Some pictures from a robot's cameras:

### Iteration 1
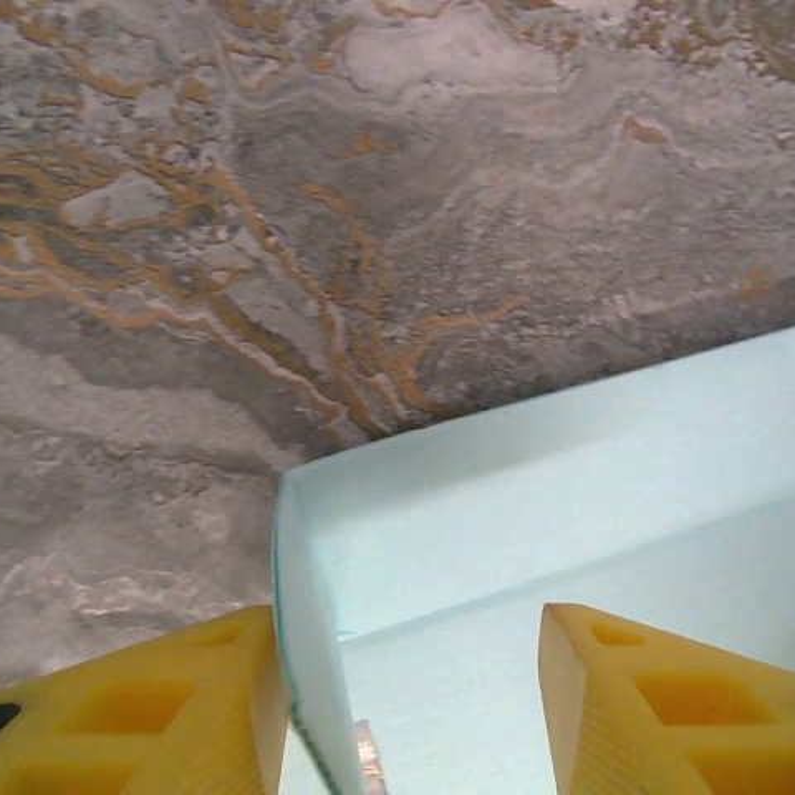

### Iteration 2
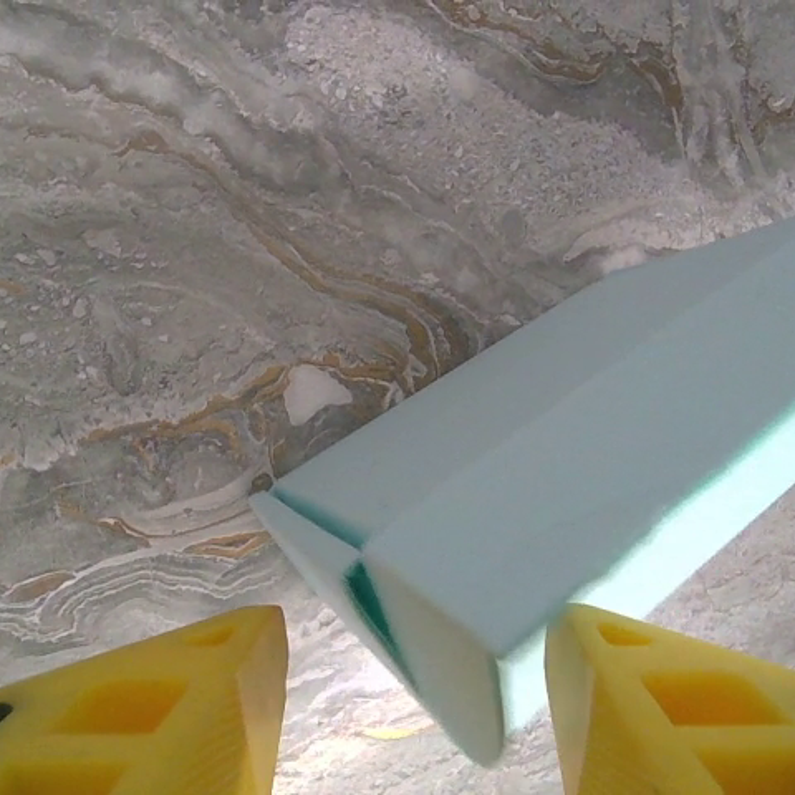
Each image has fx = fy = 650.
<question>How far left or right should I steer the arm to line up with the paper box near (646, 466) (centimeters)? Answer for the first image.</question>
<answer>4.7 centimetres to the right</answer>
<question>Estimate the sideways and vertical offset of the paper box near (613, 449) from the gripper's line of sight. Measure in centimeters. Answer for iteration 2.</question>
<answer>3.6 centimetres to the right, then 1.3 centimetres up</answer>
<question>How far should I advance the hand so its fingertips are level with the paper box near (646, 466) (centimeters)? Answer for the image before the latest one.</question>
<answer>4.6 centimetres</answer>
